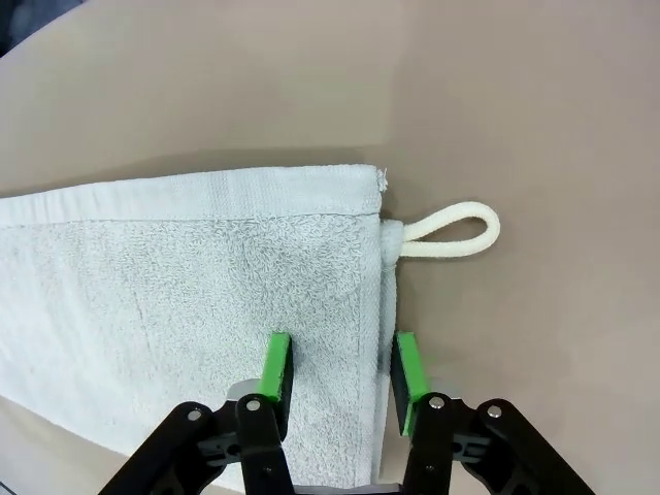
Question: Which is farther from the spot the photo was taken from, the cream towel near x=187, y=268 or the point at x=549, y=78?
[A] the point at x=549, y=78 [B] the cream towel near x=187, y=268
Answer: B

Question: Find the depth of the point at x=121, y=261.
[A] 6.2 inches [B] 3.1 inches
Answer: A

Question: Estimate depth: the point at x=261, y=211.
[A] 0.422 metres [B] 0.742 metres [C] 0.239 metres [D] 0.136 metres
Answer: D

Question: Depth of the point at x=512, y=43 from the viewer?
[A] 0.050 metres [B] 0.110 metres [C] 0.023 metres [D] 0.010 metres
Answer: B

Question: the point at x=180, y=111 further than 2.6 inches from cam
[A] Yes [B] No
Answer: A

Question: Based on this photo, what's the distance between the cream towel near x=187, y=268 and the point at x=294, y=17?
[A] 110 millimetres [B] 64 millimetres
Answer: A

